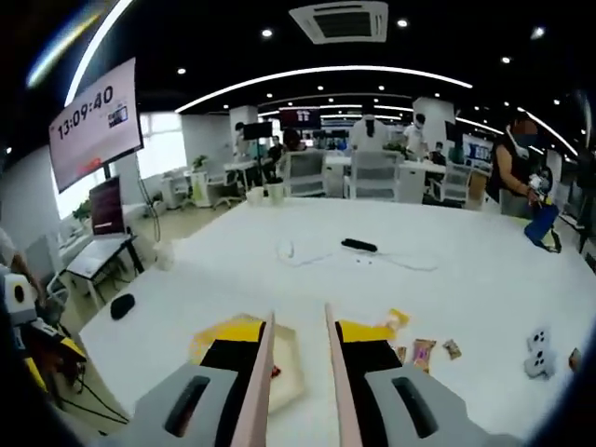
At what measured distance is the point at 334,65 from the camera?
100.49 inches

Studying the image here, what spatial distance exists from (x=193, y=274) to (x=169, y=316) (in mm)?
174

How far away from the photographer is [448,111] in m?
3.41

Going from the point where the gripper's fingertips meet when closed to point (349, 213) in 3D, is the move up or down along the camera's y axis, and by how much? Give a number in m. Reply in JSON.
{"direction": "up", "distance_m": 0.133}

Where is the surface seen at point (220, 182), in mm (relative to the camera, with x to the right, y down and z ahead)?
(-1524, -901, 3394)

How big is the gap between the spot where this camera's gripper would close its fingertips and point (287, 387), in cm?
21.5

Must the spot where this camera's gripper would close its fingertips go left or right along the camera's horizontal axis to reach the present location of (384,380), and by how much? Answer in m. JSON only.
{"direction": "right", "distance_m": 0.018}

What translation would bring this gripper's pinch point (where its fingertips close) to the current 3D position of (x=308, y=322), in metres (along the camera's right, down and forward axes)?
(0.003, 0.126, 0.232)

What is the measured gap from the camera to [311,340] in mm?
321

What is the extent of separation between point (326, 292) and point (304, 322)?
0.10 metres

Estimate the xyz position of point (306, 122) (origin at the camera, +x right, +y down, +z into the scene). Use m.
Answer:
(0.075, -1.563, 2.528)

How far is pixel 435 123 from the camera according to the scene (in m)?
3.73

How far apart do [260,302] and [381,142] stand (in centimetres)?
223.2

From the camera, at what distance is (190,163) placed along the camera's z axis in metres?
4.63

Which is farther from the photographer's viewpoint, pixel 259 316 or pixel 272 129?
pixel 272 129

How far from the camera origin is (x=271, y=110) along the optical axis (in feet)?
17.37

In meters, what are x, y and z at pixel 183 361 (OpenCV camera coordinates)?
(-0.222, 0.247, 0.261)

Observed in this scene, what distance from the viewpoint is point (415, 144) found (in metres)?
3.12

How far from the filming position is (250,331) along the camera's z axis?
8.4 centimetres

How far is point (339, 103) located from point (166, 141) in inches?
198.09

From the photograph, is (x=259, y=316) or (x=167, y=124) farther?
(x=167, y=124)

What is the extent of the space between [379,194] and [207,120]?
5.65m

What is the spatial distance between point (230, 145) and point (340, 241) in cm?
649.8

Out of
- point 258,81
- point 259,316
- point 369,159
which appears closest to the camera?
point 259,316

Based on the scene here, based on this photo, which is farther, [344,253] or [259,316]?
[344,253]

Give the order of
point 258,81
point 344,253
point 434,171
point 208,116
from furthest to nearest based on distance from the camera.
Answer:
point 208,116 → point 258,81 → point 434,171 → point 344,253

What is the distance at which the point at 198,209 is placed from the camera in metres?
3.73
